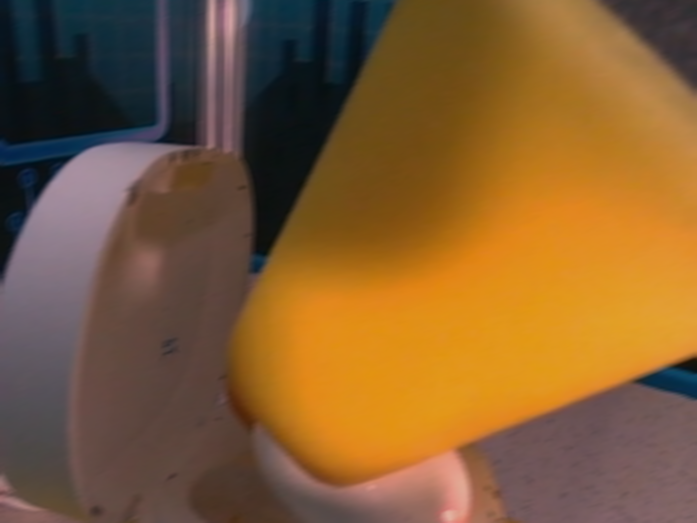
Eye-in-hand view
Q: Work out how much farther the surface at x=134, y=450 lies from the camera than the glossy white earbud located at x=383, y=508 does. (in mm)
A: 20
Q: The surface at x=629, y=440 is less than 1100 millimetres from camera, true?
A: yes
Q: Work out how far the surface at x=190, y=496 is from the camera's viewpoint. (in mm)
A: 64
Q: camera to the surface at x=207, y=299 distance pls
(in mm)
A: 94
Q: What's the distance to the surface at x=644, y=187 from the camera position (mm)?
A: 35
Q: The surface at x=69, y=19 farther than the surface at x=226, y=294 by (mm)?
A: 527
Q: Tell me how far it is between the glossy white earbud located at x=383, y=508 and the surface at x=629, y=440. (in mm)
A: 521
